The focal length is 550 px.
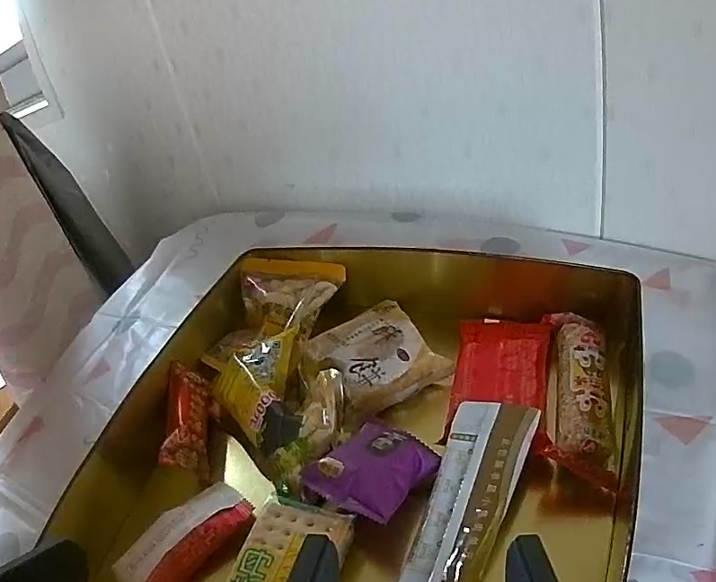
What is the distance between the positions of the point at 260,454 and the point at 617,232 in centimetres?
33.0

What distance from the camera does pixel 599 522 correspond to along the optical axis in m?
0.237

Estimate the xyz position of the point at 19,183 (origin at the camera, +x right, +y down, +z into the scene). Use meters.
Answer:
(-0.344, -0.125, 0.482)

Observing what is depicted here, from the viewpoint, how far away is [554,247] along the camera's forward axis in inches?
16.78

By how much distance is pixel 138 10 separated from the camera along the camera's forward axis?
0.482m

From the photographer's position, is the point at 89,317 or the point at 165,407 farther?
the point at 89,317

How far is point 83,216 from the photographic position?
1.996ft

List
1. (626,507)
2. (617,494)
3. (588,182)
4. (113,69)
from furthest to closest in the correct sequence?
(113,69), (588,182), (617,494), (626,507)

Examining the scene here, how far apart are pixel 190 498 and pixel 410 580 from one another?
0.505ft

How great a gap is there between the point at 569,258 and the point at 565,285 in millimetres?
87

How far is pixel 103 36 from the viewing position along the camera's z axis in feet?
1.697

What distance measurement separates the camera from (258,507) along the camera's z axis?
29.2cm

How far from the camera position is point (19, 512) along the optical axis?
12.77 inches

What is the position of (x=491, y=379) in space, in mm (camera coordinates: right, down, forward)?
(77, 50, 308)

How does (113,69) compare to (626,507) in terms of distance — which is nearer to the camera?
(626,507)

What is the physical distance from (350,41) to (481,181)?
0.538ft

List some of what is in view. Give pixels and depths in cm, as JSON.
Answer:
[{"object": "white-and-red pack", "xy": [182, 557], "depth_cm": 25.1}, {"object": "gold tin tray", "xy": [627, 476], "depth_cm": 21.9}, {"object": "cracker pack", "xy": [254, 575], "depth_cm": 22.5}, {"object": "long gold stick pack", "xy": [461, 548], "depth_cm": 21.9}, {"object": "red pack", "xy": [506, 364], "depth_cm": 31.6}, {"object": "purple pack", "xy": [375, 467], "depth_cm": 25.5}]

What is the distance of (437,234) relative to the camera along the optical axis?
1.546 feet
